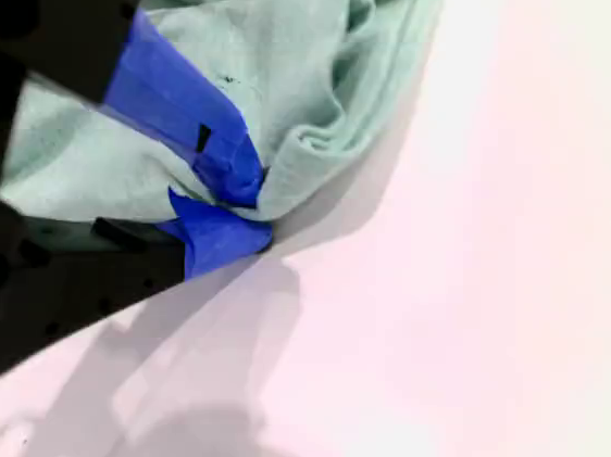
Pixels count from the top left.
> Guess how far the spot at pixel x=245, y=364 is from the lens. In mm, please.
~143 mm
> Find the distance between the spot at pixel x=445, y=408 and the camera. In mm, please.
~116 mm
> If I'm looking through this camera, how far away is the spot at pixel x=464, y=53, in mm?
~143 mm
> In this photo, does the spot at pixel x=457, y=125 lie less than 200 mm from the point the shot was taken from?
Yes
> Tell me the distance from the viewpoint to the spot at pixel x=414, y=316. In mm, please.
~126 mm
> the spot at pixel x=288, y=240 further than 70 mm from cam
Yes
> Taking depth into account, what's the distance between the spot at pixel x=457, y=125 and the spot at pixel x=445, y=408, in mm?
~85 mm
